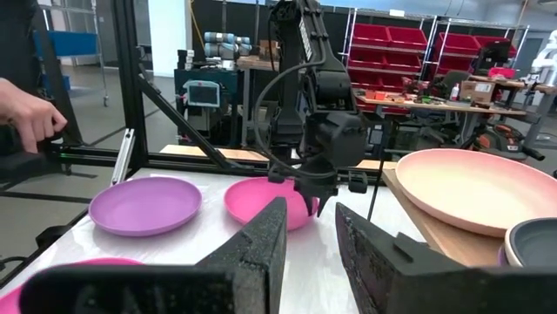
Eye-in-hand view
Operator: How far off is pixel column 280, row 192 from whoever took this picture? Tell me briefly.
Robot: Estimated at 61.7 centimeters.
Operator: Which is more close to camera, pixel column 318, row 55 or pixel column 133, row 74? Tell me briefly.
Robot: Closer: pixel column 318, row 55
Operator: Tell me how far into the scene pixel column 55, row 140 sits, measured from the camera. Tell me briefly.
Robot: Pixel column 55, row 140 sits about 71.7 centimeters away.
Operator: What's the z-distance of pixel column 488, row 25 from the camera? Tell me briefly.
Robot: Roughly 392.5 centimeters from the viewpoint.
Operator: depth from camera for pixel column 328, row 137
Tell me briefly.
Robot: Roughly 39.0 centimeters from the viewpoint.
